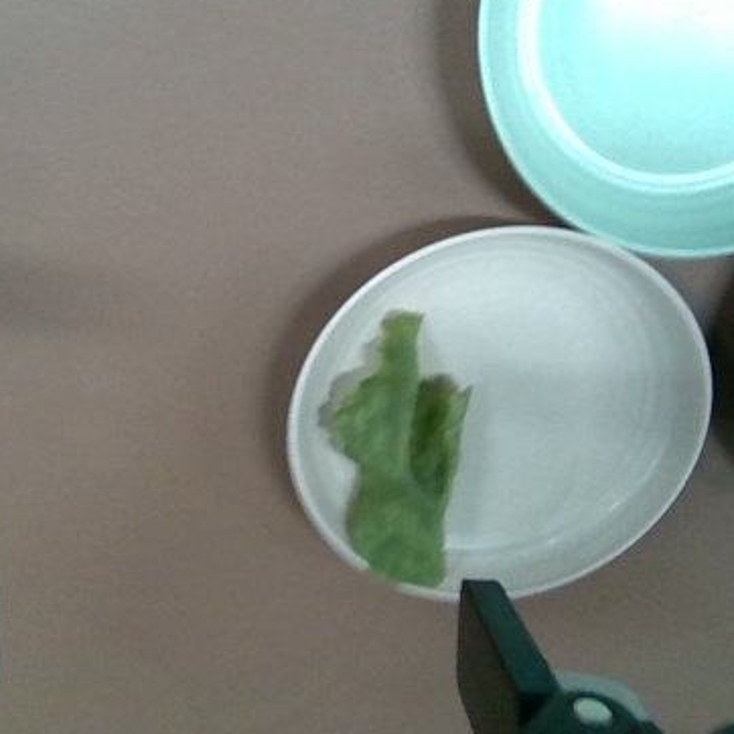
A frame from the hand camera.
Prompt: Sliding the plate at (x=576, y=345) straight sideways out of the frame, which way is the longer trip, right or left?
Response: Left

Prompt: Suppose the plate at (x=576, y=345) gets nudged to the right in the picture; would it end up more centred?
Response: No

